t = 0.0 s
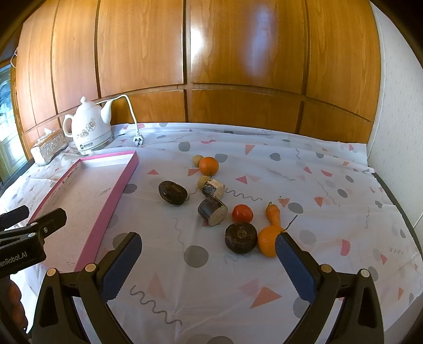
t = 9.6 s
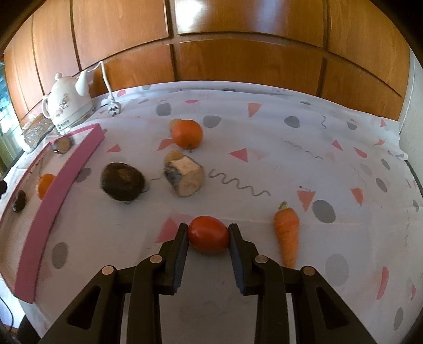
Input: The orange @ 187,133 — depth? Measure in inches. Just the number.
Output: 7.4
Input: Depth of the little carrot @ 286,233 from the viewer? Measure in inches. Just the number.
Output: 4.4
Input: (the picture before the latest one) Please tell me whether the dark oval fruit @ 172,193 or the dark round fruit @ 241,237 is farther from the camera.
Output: dark oval fruit
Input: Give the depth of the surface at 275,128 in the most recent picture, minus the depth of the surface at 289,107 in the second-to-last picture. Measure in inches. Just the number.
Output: -8.5
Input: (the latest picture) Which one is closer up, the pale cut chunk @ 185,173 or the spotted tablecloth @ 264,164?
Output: pale cut chunk
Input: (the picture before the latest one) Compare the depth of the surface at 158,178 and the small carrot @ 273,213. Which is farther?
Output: surface at 158,178
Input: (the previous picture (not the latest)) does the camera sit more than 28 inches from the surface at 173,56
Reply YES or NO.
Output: NO
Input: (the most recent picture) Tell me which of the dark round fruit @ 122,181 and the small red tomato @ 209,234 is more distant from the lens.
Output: dark round fruit
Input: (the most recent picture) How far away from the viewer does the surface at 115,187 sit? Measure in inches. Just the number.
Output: 5.3
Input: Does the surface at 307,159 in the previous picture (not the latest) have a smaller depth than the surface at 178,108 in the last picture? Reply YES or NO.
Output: NO
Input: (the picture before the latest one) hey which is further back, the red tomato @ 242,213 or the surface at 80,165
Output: surface at 80,165
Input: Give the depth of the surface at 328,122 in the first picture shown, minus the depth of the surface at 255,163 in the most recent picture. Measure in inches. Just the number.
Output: 10.0
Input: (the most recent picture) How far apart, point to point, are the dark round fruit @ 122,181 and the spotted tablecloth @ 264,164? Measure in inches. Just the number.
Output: 6.1
